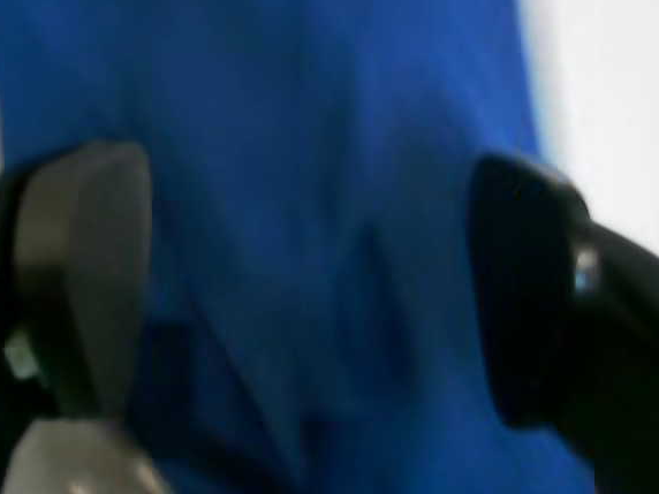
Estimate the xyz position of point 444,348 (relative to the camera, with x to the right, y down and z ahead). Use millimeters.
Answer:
(31, 28, 175)

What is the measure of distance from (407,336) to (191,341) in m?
0.058

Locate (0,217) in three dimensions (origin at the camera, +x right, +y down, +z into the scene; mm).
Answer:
(-42, -4, 79)

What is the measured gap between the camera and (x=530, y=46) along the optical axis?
217 millimetres

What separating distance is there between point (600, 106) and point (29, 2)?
18.3 centimetres

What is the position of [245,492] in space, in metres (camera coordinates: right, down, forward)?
(-0.023, 0.066, 0.168)

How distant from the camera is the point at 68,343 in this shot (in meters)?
0.081

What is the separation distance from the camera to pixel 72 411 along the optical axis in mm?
89

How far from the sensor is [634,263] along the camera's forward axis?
0.079 meters

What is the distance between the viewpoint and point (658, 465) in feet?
0.229

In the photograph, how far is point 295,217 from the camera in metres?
0.170

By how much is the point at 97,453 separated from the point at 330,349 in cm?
7.6

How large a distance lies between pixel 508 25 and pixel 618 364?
150mm

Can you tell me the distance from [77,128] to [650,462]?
5.77 inches

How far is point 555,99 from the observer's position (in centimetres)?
22.0

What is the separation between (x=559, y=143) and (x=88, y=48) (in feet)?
0.505

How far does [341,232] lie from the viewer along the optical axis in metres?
0.172

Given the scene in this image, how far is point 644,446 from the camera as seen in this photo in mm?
72
